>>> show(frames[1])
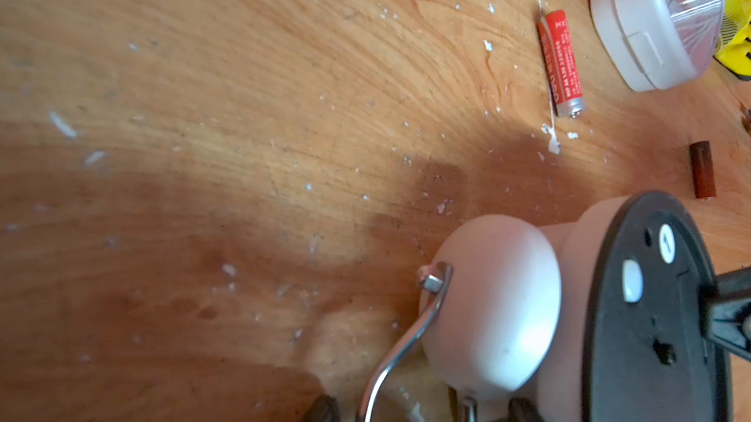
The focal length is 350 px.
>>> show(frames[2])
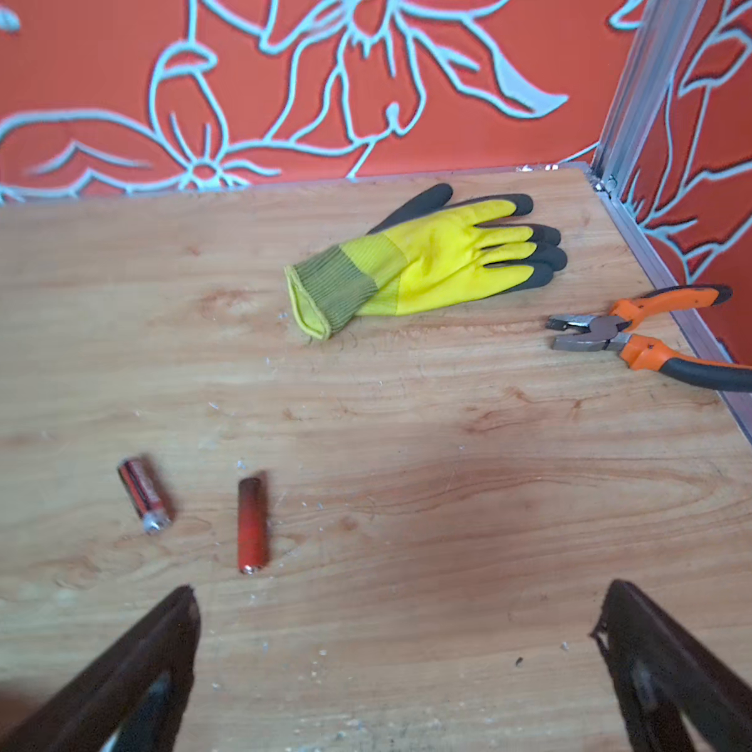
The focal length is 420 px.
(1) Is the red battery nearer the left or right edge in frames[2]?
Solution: left
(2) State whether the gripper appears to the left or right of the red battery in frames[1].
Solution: left
